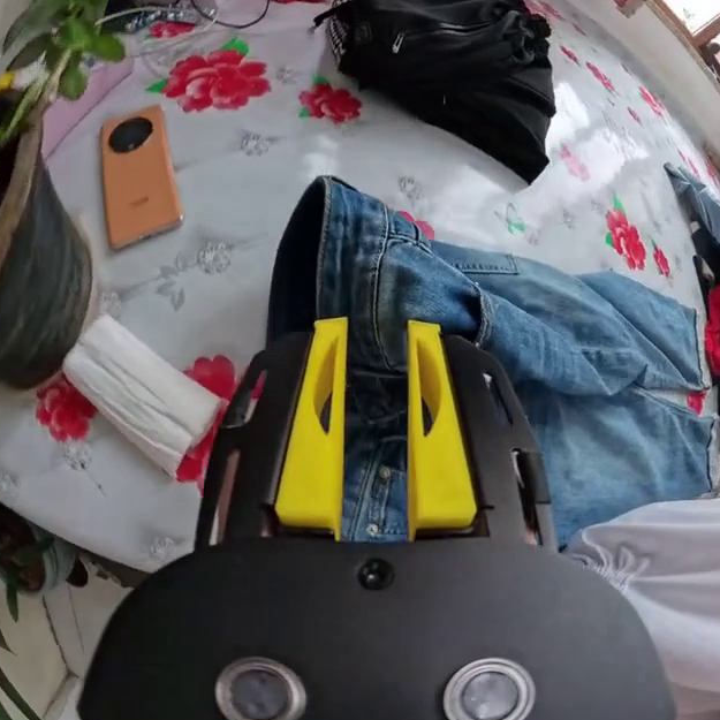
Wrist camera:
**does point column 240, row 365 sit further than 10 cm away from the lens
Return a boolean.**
true

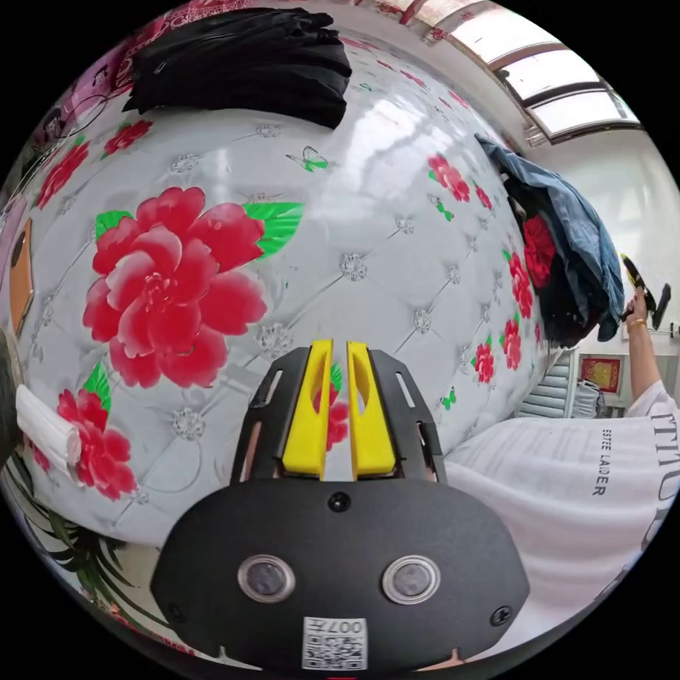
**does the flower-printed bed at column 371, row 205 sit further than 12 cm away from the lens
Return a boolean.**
true

